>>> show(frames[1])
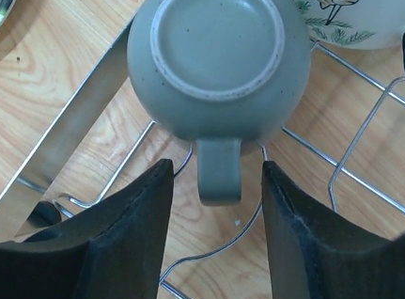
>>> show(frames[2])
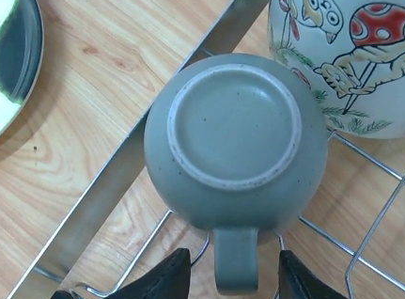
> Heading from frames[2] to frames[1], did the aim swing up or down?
down
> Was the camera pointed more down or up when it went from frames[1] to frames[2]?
up
